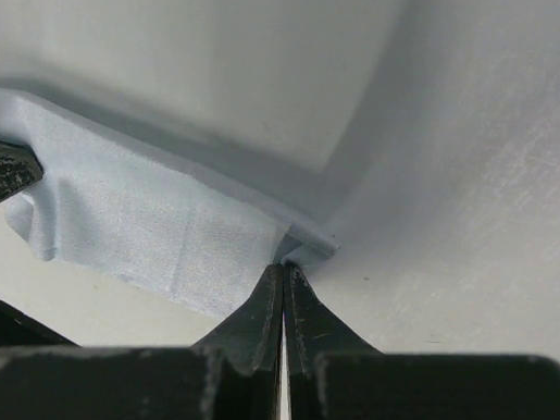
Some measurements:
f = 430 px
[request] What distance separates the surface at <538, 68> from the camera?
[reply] 10.7 cm
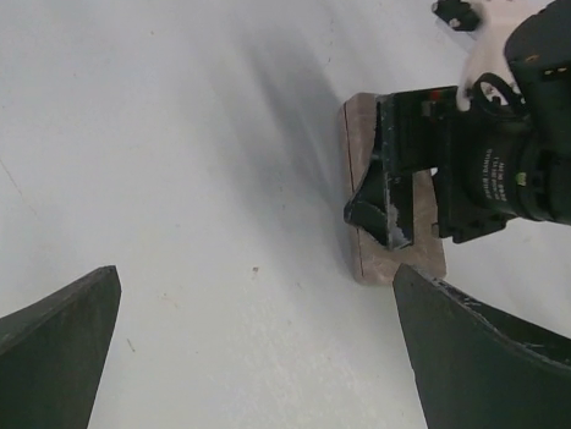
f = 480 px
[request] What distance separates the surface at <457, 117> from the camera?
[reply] 28.2 cm
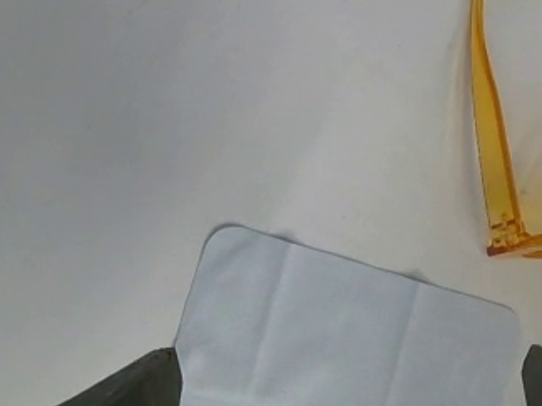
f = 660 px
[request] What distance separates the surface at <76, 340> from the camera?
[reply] 21.8 cm
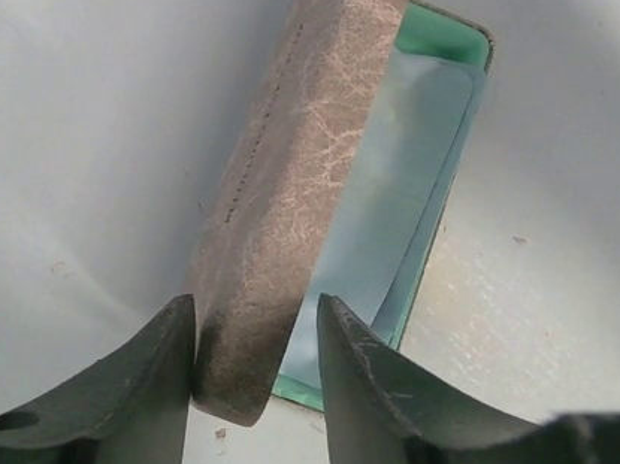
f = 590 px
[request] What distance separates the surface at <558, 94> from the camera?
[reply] 24.5 cm
